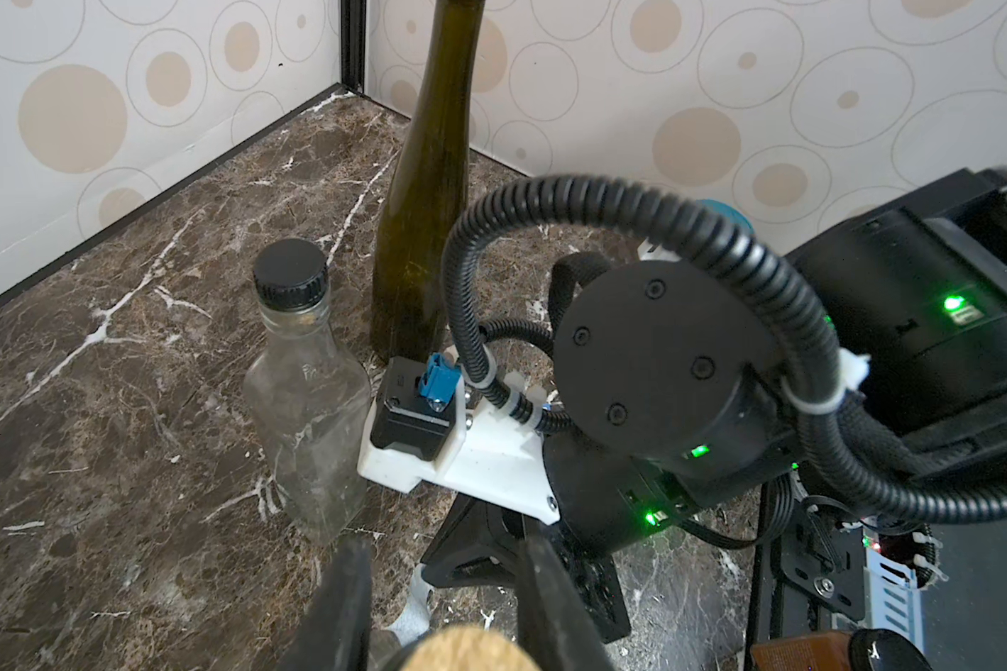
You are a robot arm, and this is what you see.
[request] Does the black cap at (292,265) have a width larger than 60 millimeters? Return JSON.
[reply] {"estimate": false}
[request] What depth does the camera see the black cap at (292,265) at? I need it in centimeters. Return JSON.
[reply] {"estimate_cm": 18.8}
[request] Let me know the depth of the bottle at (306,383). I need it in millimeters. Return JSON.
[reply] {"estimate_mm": 229}
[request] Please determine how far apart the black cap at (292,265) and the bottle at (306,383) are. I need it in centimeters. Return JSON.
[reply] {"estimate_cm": 6.5}
